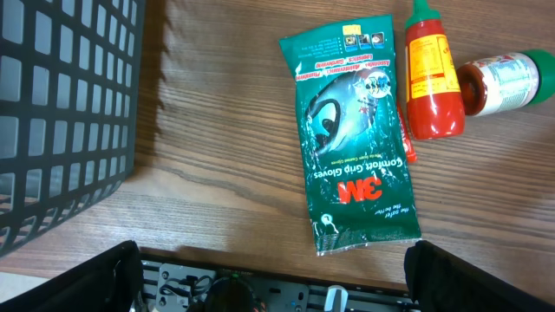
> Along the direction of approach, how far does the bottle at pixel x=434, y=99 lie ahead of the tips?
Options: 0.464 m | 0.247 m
0.247 m
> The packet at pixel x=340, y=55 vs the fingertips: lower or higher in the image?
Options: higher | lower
higher
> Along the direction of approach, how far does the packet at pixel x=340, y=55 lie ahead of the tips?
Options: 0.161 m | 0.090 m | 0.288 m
0.288 m
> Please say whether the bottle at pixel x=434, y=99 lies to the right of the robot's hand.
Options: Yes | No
Yes
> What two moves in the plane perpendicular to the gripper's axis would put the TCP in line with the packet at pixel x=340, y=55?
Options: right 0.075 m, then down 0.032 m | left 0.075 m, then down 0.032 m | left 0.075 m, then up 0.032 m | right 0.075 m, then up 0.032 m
right 0.075 m, then up 0.032 m
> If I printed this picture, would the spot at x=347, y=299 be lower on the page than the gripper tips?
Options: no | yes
yes
